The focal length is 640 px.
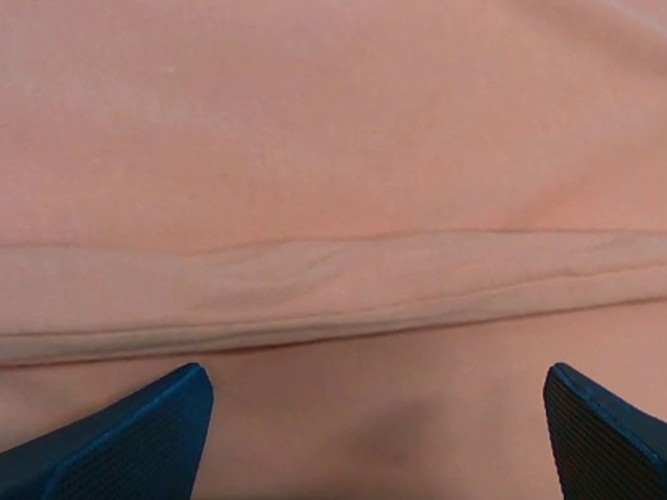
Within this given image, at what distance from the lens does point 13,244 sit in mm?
152

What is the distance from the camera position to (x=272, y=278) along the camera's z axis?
0.550 feet

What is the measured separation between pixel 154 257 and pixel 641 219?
15.7cm

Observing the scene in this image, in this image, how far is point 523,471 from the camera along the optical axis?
0.177m

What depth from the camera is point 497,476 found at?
175 millimetres

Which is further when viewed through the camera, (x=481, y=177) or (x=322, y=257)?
(x=481, y=177)

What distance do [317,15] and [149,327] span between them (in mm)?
100

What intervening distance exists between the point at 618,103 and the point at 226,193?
14.1 centimetres

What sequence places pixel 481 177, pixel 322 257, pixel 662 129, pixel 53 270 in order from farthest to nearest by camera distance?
pixel 662 129, pixel 481 177, pixel 322 257, pixel 53 270

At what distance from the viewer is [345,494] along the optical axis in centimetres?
16.1

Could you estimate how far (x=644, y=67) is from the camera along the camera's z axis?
227mm

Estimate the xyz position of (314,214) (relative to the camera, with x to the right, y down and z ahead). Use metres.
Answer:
(-0.005, -0.009, 0.175)

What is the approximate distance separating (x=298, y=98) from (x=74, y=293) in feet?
0.254

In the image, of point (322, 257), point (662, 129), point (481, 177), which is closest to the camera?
point (322, 257)

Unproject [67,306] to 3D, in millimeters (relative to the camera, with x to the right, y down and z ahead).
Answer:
(-60, 13, 152)

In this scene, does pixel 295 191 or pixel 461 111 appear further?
pixel 461 111

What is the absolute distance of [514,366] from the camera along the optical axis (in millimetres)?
184

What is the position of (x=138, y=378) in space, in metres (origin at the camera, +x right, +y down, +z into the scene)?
(-0.045, 0.030, 0.153)

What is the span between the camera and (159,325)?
15.7 cm

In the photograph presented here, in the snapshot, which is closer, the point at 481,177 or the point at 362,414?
the point at 362,414

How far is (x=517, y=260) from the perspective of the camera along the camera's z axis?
0.192 meters

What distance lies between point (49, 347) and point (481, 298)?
11.3 cm

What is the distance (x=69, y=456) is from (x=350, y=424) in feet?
0.278
